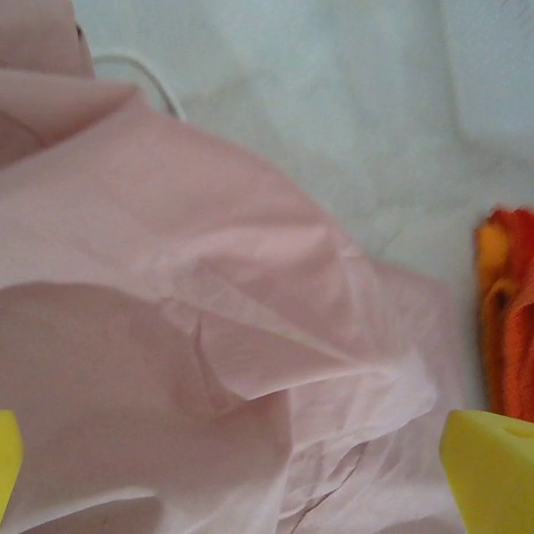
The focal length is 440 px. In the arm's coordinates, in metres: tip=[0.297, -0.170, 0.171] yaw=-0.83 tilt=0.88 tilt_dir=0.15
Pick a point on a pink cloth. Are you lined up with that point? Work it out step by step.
Pink cloth: pixel (209, 367)
Spot straight below the gripper: (57, 401)
Error right in the picture ≈ 0.040 m
Error up in the picture ≈ 0.015 m
Picture right, in the arm's axes = (cos(yaw), sin(yaw)) = (cos(-0.83), sin(-0.83)) = (0.675, -0.738)
Picture up, in the arm's axes = (-sin(yaw), cos(yaw)) = (0.738, 0.675)
Move = error right × picture right + error up × picture up = 0.040 × (0.675, -0.738) + 0.015 × (0.738, 0.675) = (0.038, -0.019) m
New position = tip + move = (0.297, -0.170) + (0.038, -0.019) = (0.335, -0.189) m
Length of the move = √(0.038² + (-0.019)²) = 0.042 m
Lined up (within 0.02 m)? 0.042 ≥ 0.02, so no
